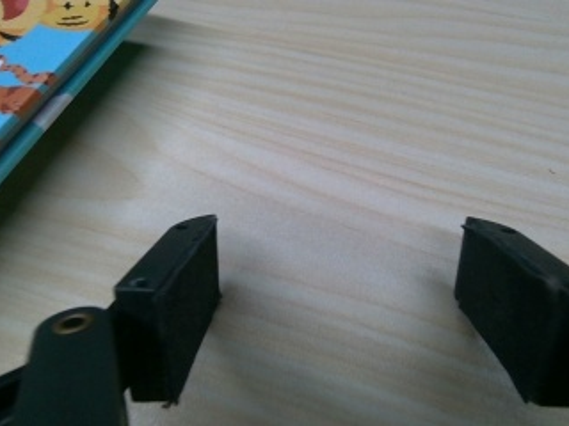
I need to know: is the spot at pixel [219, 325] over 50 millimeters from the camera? Yep
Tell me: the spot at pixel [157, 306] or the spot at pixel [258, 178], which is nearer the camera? The spot at pixel [157, 306]
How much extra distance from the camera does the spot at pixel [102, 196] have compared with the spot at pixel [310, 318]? 23 millimeters
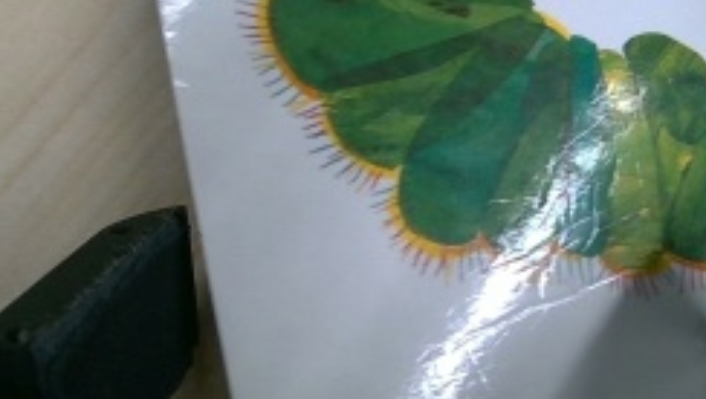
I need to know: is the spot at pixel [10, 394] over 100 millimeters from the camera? Nope
